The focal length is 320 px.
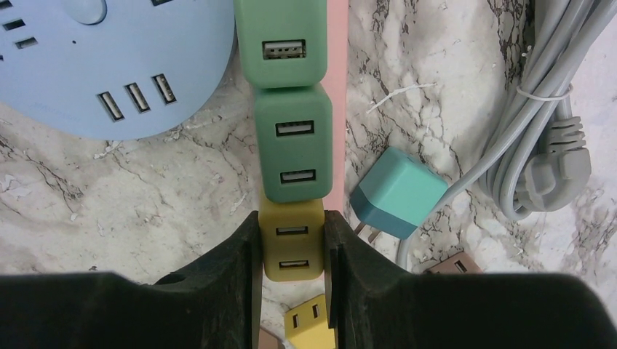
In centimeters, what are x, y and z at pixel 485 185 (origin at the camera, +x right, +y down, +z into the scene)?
(11.8, 0.6, 21.2)

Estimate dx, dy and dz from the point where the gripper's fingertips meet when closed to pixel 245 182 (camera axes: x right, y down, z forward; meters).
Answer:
(-0.033, -0.015, 0.043)

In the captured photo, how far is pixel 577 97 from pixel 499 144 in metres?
0.071

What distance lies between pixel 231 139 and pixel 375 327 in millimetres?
146

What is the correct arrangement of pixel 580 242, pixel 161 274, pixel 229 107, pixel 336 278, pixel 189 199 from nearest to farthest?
pixel 336 278
pixel 229 107
pixel 189 199
pixel 161 274
pixel 580 242

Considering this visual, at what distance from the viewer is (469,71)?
17.9 centimetres

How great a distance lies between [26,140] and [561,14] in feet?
0.874

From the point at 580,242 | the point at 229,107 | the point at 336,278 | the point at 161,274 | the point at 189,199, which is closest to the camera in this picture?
the point at 336,278

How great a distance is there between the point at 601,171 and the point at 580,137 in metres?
0.103

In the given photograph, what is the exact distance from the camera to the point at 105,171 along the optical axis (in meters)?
0.175

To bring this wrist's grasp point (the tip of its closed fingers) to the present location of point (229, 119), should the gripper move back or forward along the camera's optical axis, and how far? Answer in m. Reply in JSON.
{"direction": "forward", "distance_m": 0.023}

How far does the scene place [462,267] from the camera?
24.2 cm

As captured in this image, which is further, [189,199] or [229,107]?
[189,199]

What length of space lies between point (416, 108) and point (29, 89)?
18.5 cm

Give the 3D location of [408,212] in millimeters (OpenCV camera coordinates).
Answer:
(58, 22, 189)

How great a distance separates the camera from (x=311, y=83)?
9.7 cm

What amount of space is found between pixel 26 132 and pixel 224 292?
0.168 metres

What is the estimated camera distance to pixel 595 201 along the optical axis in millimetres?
249

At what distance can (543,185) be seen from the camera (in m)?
0.177

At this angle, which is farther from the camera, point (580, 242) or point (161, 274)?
point (580, 242)

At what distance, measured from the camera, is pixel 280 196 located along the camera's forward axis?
4.54 inches

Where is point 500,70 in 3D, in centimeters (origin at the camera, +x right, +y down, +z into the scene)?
(11.0, -6.2, 18.2)

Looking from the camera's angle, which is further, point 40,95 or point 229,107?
point 229,107

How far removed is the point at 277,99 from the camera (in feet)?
0.322

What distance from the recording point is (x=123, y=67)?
126 mm

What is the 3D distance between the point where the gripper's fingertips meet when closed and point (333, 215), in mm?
24

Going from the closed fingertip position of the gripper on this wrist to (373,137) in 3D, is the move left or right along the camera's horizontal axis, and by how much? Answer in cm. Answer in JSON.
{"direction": "right", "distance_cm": 4.5}
